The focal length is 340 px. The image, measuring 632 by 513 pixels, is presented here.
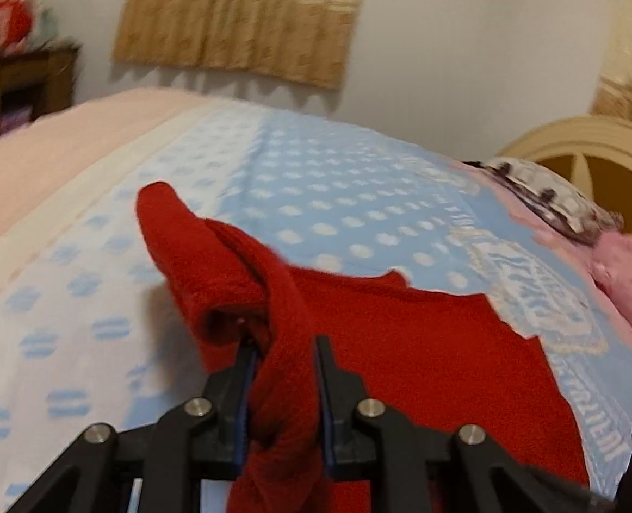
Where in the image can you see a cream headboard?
(621,162)

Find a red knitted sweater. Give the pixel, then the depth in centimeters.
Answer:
(409,342), 27.0 centimeters

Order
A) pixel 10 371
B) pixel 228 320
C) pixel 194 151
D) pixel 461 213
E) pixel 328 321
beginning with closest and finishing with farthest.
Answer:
pixel 228 320 → pixel 10 371 → pixel 328 321 → pixel 194 151 → pixel 461 213

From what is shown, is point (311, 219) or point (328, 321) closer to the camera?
point (328, 321)

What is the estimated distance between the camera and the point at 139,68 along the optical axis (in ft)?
5.723

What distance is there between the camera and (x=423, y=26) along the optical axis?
1769mm

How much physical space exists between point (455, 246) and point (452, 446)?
476 millimetres

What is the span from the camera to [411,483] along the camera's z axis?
0.178 feet

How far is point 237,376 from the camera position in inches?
3.54

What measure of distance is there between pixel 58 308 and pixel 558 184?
138.3 centimetres

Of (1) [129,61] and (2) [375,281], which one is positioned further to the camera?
(1) [129,61]

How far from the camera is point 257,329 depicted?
10.7 centimetres

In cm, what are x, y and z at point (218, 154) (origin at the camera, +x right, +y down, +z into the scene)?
(-17.4, -18.8, 56.8)

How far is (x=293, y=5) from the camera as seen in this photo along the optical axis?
1.628 meters

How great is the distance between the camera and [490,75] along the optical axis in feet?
6.096

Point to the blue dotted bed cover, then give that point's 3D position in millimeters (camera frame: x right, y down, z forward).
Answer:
(339, 195), at (39, -102, 549)

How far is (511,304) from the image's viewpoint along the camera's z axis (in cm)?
40.2

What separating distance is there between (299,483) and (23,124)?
2258 millimetres

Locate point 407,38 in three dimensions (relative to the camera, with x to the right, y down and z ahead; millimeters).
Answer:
(645, -1447, 1817)

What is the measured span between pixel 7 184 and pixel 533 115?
2135 millimetres
